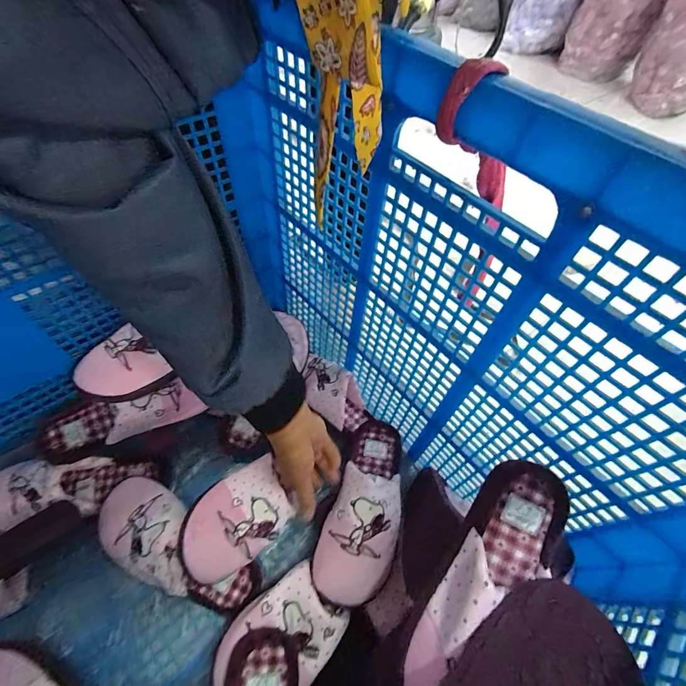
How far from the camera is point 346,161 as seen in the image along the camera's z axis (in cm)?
36.8

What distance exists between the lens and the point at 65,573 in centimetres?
45.7

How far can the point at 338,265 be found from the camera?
48.2 centimetres

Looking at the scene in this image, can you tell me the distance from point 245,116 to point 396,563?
602 mm

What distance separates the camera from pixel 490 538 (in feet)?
1.059

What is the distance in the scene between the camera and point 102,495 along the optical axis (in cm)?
51.7

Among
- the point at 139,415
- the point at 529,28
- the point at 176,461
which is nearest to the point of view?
the point at 139,415

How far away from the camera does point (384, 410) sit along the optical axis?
1.954 ft

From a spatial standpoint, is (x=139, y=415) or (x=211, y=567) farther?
(x=139, y=415)

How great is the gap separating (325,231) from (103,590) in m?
0.549

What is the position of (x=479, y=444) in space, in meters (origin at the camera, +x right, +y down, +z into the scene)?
(0.166, 0.124, 0.436)

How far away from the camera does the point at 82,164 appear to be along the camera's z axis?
0.598ft

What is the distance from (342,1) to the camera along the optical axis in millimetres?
152

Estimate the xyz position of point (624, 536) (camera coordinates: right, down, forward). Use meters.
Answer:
(0.261, 0.180, 0.332)

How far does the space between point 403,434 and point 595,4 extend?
1.935m

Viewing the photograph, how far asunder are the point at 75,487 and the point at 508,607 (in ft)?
1.870

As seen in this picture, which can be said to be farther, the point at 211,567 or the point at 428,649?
the point at 211,567

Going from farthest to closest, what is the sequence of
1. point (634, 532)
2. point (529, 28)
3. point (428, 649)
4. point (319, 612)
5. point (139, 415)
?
point (529, 28) → point (139, 415) → point (319, 612) → point (634, 532) → point (428, 649)

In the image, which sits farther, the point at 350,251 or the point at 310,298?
the point at 310,298

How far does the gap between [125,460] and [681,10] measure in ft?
6.875

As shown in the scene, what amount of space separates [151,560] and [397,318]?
1.402ft

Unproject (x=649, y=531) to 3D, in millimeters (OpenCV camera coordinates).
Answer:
(264, 162, 307)

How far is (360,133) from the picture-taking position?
0.710 feet
